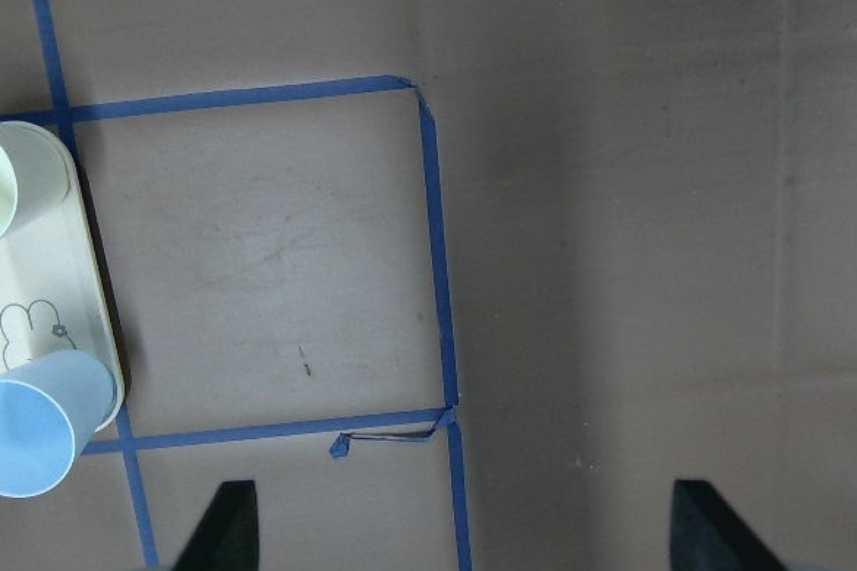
**Where along the depth axis is the tray at pixel (25,299), counting from the camera?**
Around 18.7 inches.

**I need to center on the cup at pixel (19,429). Shift left or right?**
Left.

**Do you need to move left to be aligned with the tray at pixel (25,299)? Return a boolean.**
True

**What's the forward offset of the cup at pixel (19,429) from the fingertips along the tool axis?**
Around 11.2 inches.

